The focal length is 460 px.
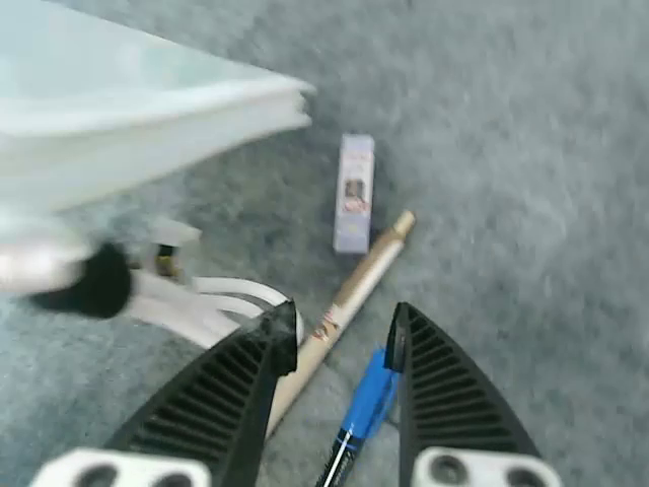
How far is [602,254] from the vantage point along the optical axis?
0.244 meters

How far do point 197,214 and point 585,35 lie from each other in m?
0.267

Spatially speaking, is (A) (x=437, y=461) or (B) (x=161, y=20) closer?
(A) (x=437, y=461)

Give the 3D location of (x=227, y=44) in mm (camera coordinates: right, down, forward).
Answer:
(-72, -135, 310)

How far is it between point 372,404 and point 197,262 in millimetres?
125

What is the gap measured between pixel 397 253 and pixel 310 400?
8.8 cm

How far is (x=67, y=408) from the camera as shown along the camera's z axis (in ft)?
0.807

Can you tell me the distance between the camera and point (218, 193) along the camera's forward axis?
0.275 metres

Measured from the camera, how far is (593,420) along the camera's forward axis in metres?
0.217

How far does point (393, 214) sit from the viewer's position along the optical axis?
10.31 inches

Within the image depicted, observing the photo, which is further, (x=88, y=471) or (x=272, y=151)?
(x=272, y=151)

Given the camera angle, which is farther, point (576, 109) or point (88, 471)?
point (576, 109)

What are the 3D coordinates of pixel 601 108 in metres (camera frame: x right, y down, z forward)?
(0.159, -0.081, 0.273)

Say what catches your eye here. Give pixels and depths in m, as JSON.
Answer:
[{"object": "beige pen", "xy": [340, 304], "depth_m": 0.233}, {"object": "small lilac box", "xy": [353, 193], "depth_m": 0.246}, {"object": "blue pen", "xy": [365, 406], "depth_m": 0.215}]

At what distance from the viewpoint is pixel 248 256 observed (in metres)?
0.261

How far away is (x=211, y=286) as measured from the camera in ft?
0.789

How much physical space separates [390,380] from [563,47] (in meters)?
0.233

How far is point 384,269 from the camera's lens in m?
0.240
